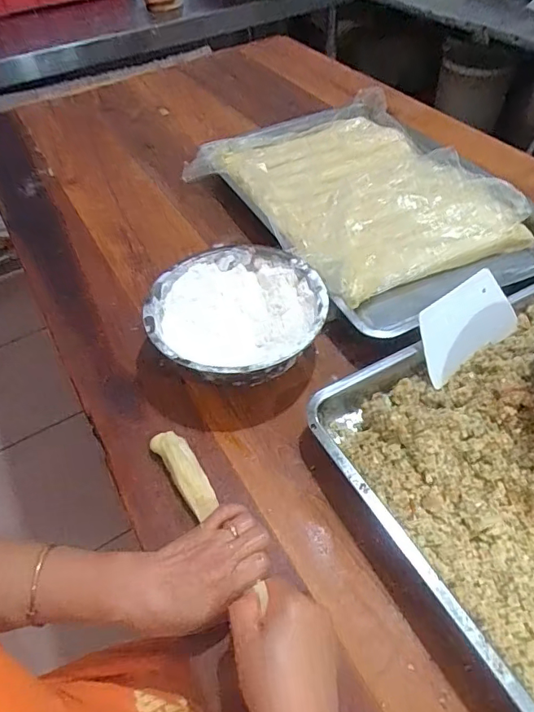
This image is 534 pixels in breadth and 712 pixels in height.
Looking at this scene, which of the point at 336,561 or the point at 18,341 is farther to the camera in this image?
the point at 18,341

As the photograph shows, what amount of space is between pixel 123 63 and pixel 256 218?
0.995 metres

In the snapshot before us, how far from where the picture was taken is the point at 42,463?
1334 millimetres

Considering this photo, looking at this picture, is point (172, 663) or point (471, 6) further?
point (471, 6)

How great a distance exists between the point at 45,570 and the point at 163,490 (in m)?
0.148

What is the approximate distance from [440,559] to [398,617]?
0.215ft

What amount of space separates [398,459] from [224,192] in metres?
0.596

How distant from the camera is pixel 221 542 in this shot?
442 millimetres

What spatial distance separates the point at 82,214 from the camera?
3.189 ft

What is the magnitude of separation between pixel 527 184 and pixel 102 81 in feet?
3.645

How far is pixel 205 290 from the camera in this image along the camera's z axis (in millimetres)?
676

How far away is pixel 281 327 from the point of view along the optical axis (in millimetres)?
648

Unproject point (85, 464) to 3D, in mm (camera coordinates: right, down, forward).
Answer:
(-496, 298, 1333)

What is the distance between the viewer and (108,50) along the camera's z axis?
142.1 cm

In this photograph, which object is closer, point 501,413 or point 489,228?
point 501,413

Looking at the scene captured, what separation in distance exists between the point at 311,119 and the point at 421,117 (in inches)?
14.35

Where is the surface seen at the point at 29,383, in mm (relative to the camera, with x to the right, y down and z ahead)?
(-718, 82, 1471)

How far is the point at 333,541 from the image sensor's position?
1.616 ft

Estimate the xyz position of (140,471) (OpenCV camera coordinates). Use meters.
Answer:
(-0.143, 0.130, 0.549)

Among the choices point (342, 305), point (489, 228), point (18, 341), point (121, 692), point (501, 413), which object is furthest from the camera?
point (18, 341)

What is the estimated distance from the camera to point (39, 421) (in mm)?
1383

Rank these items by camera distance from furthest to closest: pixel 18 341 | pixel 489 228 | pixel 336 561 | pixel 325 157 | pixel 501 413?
pixel 18 341
pixel 325 157
pixel 489 228
pixel 501 413
pixel 336 561

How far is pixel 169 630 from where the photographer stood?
0.406 m
